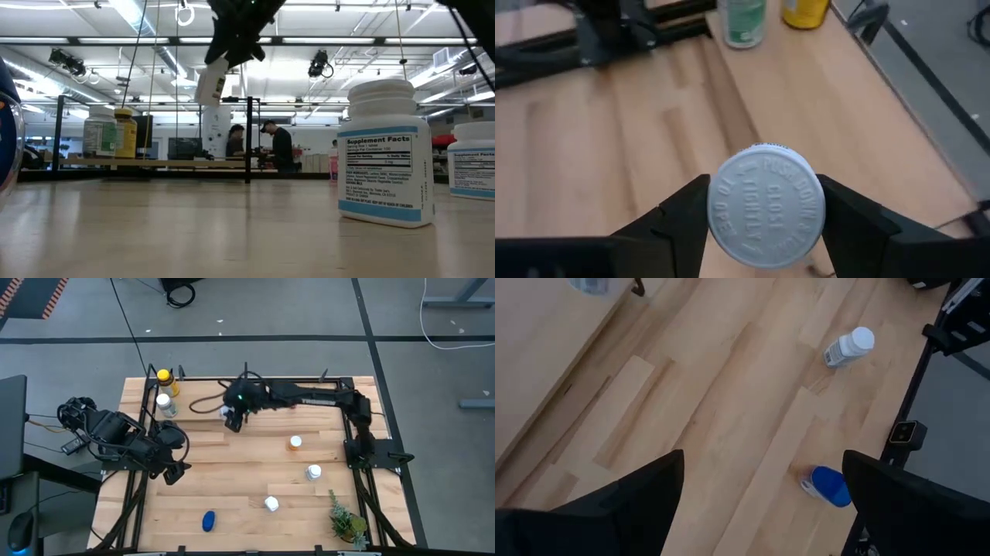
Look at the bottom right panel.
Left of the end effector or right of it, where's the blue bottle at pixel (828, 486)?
Right.
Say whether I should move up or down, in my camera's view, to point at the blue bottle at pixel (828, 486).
Down.
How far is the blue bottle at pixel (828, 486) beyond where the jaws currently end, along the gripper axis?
20.2 cm.
